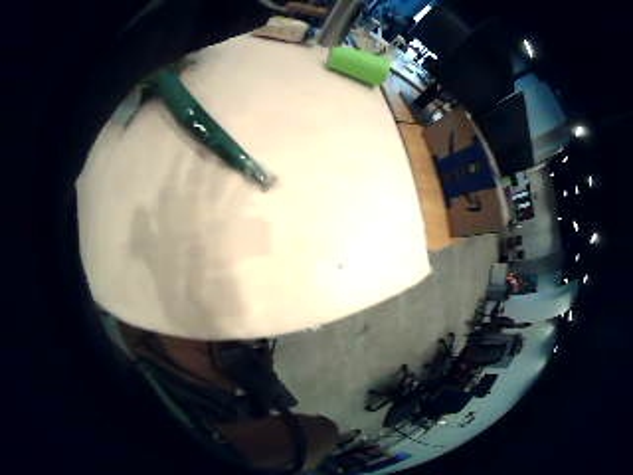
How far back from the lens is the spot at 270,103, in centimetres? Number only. 18.7
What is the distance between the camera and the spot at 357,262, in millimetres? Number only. 194
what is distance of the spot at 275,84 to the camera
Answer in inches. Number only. 7.8
